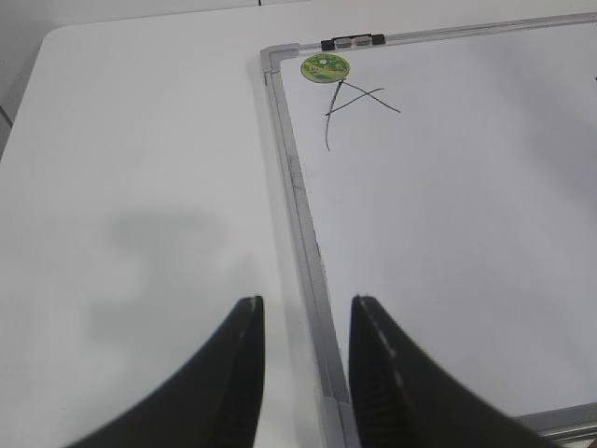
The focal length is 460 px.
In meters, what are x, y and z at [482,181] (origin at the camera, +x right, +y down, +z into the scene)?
(0.171, -0.025, 0.429)

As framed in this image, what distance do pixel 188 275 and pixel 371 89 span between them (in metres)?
0.294

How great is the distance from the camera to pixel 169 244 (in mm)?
401

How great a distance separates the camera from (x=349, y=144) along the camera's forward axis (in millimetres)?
468

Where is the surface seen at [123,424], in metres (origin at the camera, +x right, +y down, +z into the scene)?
(-0.025, 0.031, 0.066)

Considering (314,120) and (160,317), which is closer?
(160,317)

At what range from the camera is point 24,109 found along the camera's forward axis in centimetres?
52.4

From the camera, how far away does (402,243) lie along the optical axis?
0.391 m

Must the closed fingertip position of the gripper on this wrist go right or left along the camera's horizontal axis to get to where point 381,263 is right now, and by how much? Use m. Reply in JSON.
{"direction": "right", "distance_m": 0.065}

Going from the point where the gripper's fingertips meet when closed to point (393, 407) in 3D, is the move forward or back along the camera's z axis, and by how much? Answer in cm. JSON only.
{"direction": "back", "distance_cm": 4.6}

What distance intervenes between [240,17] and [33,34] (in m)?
0.282

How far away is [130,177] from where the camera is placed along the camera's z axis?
45.2 centimetres

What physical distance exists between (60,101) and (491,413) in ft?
1.876

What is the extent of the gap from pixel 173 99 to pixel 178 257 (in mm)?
216

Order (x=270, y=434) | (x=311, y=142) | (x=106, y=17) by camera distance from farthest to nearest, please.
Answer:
(x=106, y=17) → (x=311, y=142) → (x=270, y=434)

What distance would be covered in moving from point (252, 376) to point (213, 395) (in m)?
0.024

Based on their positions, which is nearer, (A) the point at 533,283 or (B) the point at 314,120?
(A) the point at 533,283

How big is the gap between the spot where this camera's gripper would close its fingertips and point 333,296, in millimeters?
246

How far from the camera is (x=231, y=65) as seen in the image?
22.06 inches

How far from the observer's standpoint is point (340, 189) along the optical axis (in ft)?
1.413

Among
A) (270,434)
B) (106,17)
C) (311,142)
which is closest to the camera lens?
(270,434)

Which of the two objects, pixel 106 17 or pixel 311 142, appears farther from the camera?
pixel 106 17

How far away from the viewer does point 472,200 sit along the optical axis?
417mm

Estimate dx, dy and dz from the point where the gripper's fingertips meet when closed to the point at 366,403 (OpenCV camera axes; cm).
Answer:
(1.2, 0.6, -2.2)

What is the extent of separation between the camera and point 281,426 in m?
0.308

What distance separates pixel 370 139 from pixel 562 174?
18.1 cm

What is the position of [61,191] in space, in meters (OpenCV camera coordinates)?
(-0.228, -0.016, 0.444)
